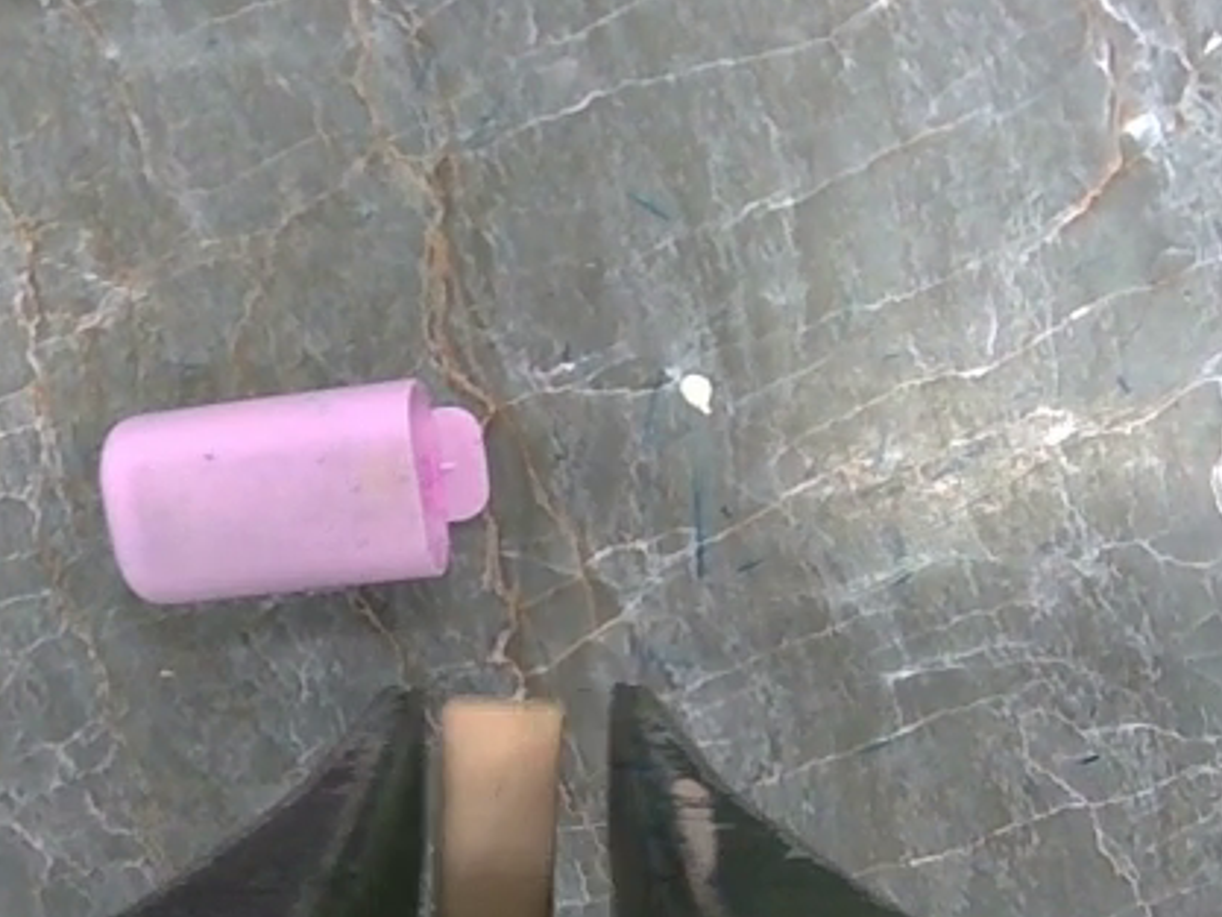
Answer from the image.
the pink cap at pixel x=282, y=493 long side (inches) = 1.8
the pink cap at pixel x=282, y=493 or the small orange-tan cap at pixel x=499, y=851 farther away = pink cap
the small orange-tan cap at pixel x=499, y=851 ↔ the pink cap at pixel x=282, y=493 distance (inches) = 2.0
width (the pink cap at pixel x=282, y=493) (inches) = 0.9
